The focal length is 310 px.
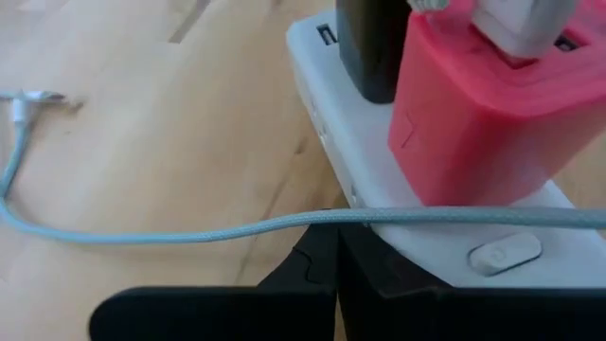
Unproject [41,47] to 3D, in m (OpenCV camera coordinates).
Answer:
(-0.196, -0.093, 0.225)

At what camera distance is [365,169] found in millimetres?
101

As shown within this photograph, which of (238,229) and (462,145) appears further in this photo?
(238,229)

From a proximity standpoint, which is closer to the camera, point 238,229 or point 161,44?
point 238,229

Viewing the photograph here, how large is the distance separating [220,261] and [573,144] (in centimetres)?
12.3

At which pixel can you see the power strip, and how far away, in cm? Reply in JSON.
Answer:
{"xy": [432, 245], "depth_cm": 8.9}

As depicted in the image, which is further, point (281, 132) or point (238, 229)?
point (281, 132)

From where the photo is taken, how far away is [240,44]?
0.194m

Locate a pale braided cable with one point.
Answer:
(189, 237)

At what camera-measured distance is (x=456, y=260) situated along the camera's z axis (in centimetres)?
8.7

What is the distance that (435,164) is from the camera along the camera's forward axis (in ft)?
0.261

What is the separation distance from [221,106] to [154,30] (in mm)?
97

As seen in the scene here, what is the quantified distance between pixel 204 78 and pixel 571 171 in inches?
7.45

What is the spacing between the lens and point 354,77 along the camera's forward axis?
0.113 meters

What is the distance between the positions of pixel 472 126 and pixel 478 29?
0.073ft

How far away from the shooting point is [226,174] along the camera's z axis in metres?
0.150

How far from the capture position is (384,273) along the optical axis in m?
0.064

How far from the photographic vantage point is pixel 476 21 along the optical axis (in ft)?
0.212

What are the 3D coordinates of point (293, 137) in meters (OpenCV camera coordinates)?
(-0.006, -0.018, 0.154)
